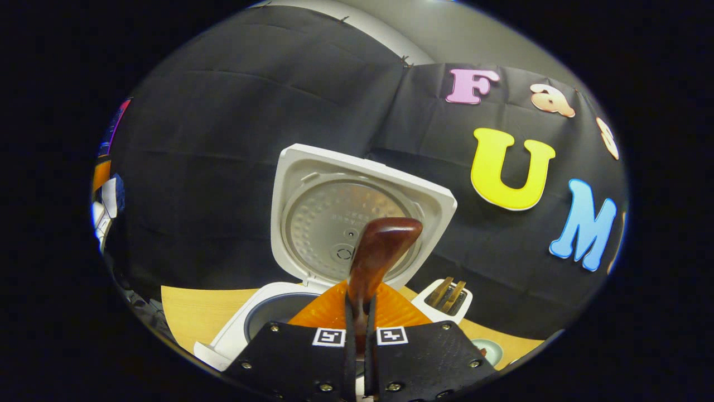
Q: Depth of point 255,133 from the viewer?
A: Estimated at 69.4 cm.
